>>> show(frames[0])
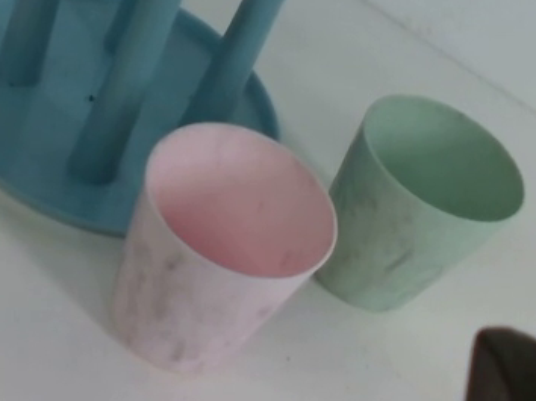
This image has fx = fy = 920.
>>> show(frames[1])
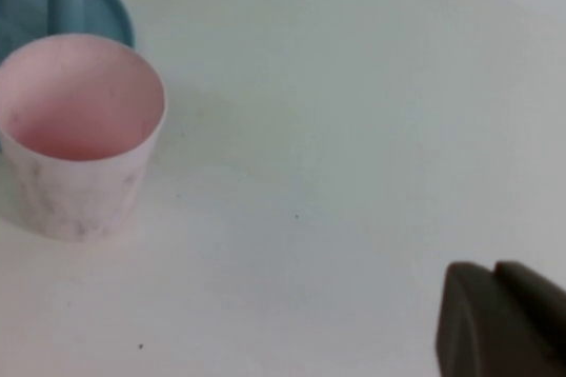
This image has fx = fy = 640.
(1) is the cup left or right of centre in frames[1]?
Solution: left
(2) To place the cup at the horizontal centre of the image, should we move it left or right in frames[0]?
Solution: left
